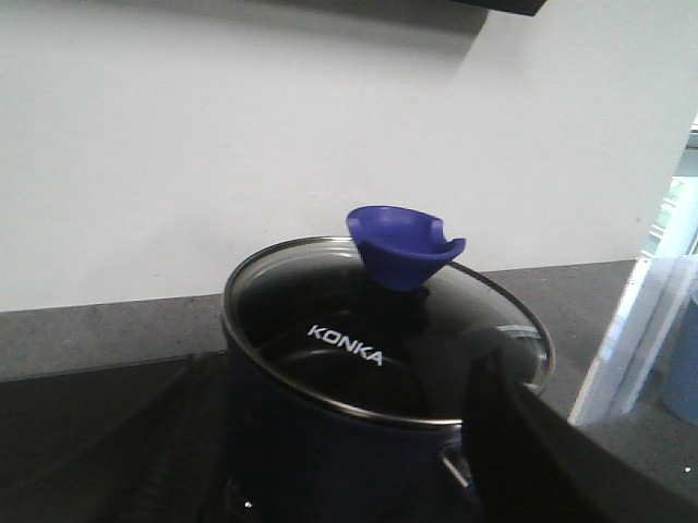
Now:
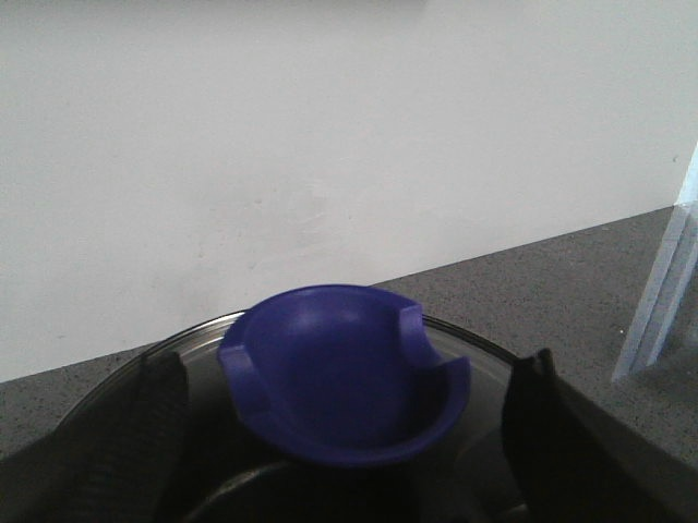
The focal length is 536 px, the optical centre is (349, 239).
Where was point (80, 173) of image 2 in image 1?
[199, 154]
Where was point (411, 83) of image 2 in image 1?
[437, 127]
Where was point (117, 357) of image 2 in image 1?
[191, 299]
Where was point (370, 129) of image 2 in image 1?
[402, 156]
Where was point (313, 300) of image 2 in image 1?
[390, 213]
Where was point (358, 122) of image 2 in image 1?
[394, 149]
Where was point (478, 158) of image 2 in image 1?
[479, 192]
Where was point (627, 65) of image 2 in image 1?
[601, 139]
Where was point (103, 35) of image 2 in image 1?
[236, 63]
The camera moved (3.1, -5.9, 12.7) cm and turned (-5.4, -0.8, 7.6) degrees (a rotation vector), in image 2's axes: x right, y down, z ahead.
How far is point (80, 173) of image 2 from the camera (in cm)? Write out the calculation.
In image 1: (199, 154)
Lens distortion: small
Without the rotation = (199, 154) rotated by (5.4, 0.8, -7.6) degrees = (191, 122)
Disparity in x = 191 - 80 = 111 px
Pixels from centre = 191 - 349 = -158 px
Depth = (focal length * move right - pixels from centre * move ahead) / disparity = (536 * 3.1 - (-158) * 12.7) / 111 = (1661.6 - (-2006.6)) / 111 = 3668.2 / 111 = 33.0 cm
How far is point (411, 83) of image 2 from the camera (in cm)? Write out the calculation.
In image 1: (437, 127)
Lens distortion: small
Without the rotation = (437, 127) rotated by (5.4, 0.8, -7.6) degrees = (428, 61)
Disparity in y = 61 - 83 = -22 px
Pixels from centre = 61 - 239 = -178 px
Depth = (focal length * move down - pixels from centre * move ahead) / disparity = (536 * (-5.9) - (-178) * 12.7) / (-22) = (-3162.4 - (-2260.6)) / (-22) = -901.8 / (-22) = 41.0 cm
